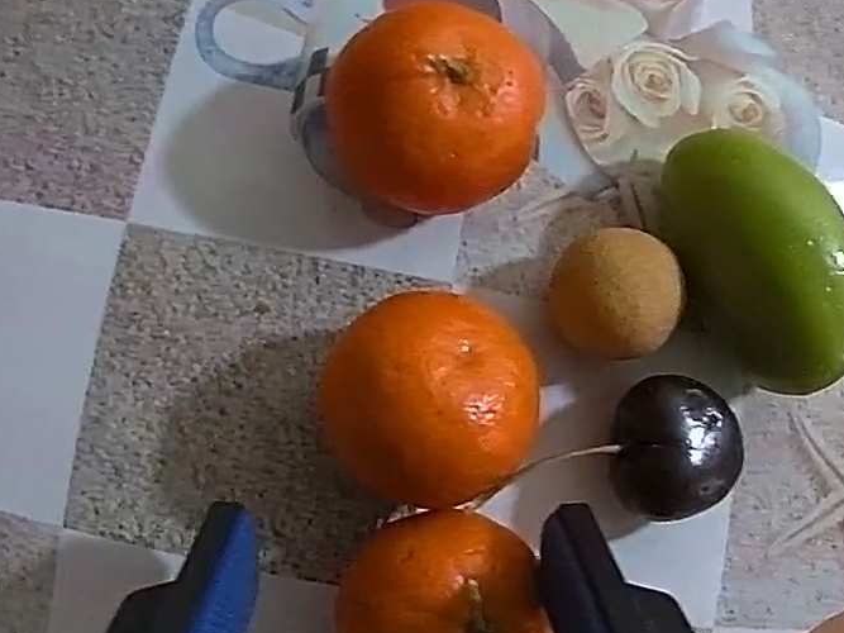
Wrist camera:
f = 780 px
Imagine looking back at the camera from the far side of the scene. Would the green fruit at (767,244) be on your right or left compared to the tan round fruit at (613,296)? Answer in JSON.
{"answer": "left"}
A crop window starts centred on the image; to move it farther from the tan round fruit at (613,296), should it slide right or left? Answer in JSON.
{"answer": "left"}
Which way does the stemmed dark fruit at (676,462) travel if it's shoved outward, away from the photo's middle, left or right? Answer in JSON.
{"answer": "right"}
